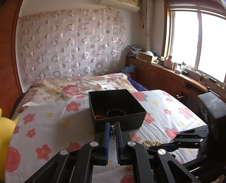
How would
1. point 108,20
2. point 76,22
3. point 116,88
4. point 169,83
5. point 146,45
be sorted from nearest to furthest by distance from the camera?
point 116,88, point 169,83, point 76,22, point 108,20, point 146,45

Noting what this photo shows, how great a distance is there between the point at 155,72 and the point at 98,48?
123.6 cm

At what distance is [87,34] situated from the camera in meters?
1.681

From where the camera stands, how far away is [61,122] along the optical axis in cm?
23.6

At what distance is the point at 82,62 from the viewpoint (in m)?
1.913

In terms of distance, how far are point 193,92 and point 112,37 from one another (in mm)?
1834

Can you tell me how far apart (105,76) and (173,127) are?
1.216 meters

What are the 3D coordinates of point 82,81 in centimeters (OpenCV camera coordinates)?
(-40.3, -14.3, 124.3)

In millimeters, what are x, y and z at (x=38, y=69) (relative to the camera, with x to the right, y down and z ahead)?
(-1502, -489, 1519)

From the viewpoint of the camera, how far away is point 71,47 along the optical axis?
1676 mm

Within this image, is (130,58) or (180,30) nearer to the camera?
(180,30)

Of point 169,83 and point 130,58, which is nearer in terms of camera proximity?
point 169,83

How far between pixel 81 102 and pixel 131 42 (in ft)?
7.433

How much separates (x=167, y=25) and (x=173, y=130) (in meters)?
2.168

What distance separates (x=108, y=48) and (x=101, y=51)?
174 millimetres

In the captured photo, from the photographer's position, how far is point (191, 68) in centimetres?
130.5

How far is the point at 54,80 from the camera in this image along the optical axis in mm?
1142

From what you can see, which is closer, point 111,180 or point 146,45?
point 111,180

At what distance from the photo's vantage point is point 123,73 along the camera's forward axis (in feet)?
4.959

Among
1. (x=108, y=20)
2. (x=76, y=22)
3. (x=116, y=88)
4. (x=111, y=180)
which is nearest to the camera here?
(x=111, y=180)

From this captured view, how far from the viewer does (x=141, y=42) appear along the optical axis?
7.013 feet

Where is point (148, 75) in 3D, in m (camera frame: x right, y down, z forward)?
(0.663, -0.302, 1.724)

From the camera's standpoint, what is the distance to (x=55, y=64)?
166.3cm
